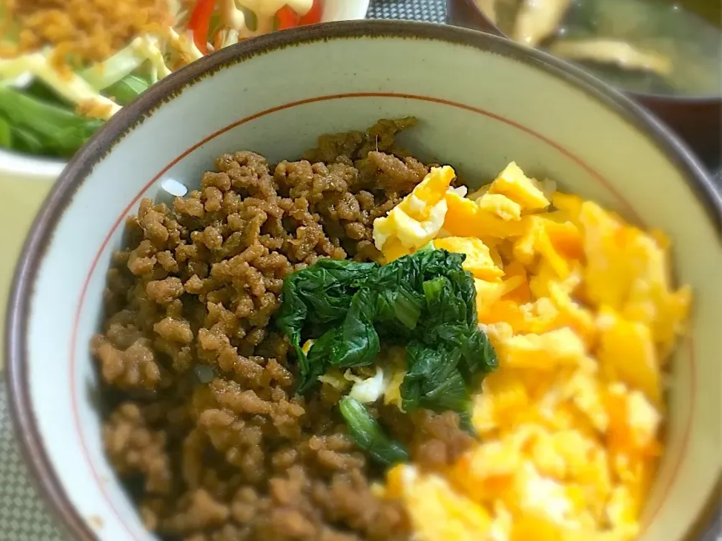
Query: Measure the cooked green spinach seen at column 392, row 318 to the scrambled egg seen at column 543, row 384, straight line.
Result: 3.1 cm
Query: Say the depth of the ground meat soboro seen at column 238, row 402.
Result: 23.6 cm
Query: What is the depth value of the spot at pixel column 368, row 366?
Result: 24.6 cm
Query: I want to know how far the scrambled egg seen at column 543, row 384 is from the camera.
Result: 24.1 cm
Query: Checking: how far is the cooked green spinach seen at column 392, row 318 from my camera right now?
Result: 24.8 cm
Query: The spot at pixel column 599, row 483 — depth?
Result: 22.8 cm
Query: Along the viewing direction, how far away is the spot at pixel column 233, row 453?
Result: 23.2 cm
